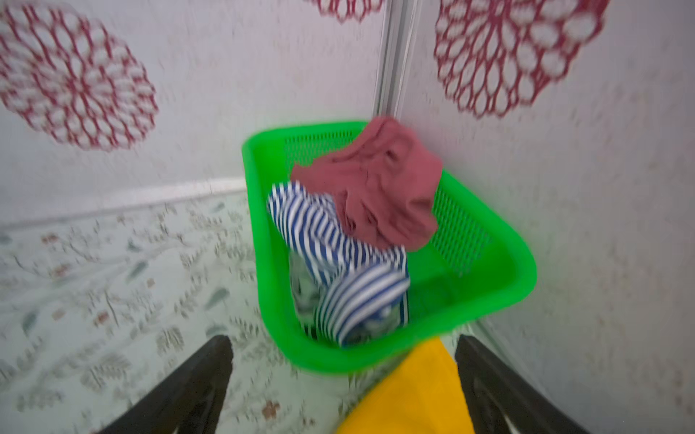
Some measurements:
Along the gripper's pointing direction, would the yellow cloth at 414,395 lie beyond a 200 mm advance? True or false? False
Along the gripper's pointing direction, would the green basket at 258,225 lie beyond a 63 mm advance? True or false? True
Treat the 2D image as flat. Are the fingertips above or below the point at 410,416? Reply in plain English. The fingertips appear above the point at 410,416 in the 2D image.
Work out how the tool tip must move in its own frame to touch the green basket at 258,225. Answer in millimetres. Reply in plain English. The fingertips will meet the green basket at 258,225 after a gripper-frame move of 89 mm left, 33 mm down and 152 mm forward.
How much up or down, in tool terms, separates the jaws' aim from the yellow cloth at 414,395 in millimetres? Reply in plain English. In the wrist camera image, the vertical offset of the yellow cloth at 414,395 from the gripper's pointing line is 149 mm down.
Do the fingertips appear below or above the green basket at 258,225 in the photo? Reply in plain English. In the photo, the fingertips are below the green basket at 258,225.
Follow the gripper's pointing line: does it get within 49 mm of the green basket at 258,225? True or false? False
